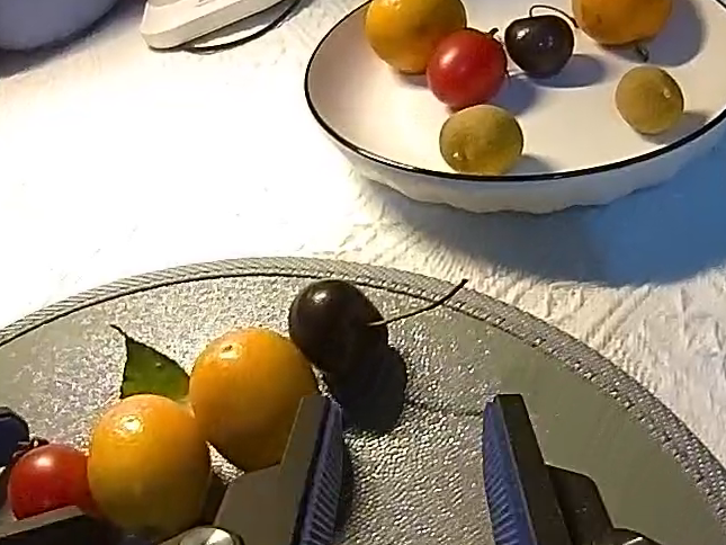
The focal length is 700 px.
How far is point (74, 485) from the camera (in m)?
0.155
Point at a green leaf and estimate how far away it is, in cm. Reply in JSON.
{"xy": [148, 373], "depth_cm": 20.0}
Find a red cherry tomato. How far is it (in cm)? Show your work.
Pixel: (466, 68)
Edges: (437, 97), (495, 39)
Apparent size = √((495 - 437)² + (97 - 39)²) = 82 px
Physical size ≈ 3.2 cm
Depth = focal length × physical size / apparent size = 700 × 3.2 / 82 = 27.3 cm
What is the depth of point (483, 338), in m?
0.195
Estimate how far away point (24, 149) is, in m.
0.329
